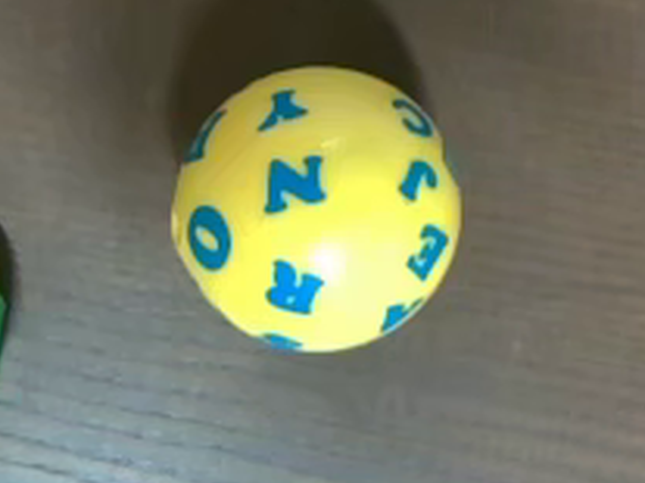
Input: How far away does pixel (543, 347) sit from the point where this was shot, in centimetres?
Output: That's 27.9 centimetres.
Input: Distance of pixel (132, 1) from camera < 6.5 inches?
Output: no
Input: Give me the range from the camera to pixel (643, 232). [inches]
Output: About 11.1 inches from the camera.
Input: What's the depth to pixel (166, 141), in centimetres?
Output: Roughly 26.8 centimetres.
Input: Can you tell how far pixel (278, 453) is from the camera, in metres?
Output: That's 0.271 metres.
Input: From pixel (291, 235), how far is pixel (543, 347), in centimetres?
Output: approx 10.1 centimetres
